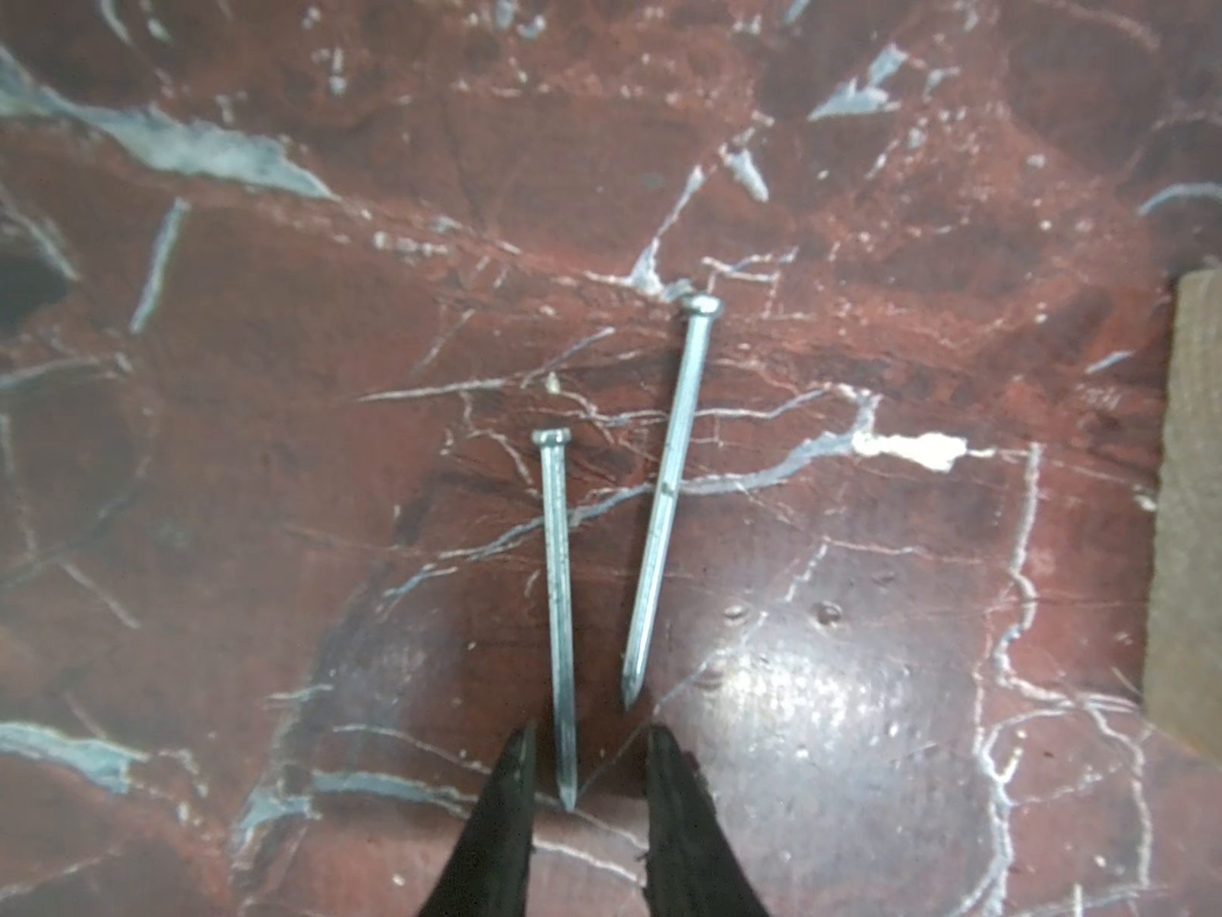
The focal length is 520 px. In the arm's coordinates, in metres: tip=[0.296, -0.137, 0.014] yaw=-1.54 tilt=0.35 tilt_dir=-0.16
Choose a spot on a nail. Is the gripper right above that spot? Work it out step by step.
Nail: at (705, 307)
Spot straight below the gripper: (589, 738)
Error right in the picture ≈ 0.018 m
Error up in the picture ≈ 0.073 m
Picture right, in the arm's axes = (cos(yaw), sin(yaw)) = (cos(-1.54), sin(-1.54)) = (0.031, -1.000)
Picture up, in the arm's axes = (-sin(yaw), cos(yaw)) = (1.000, 0.031)
Move = error right · picture right + error up · picture up = 0.018 · (0.031, -1.000) + 0.073 · (1.000, 0.031) = (0.074, -0.016) m
Goal = tip + move = (0.296, -0.137) + (0.074, -0.016) = (0.370, -0.153) m
Length of the move = √(0.074² + (-0.016)²) = 0.076 m
Lined up (within 0.02 m)? 0.076 ≥ 0.02, so no
